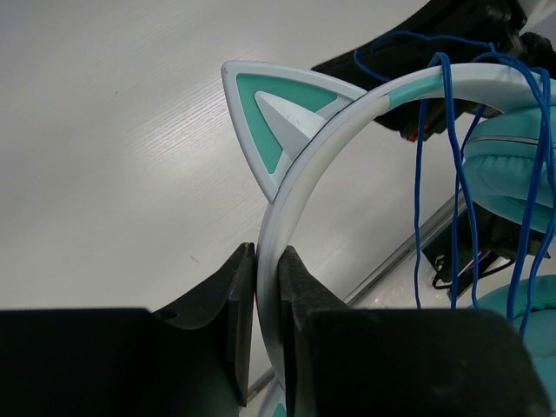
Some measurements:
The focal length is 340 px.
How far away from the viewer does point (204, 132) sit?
47.5 cm.
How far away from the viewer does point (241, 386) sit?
9.6 cm.
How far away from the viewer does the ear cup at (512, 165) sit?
13.4 cm.
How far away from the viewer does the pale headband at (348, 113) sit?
12.4 cm.
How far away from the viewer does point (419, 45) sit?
22.5 cm.
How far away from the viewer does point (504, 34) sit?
19.6 cm.
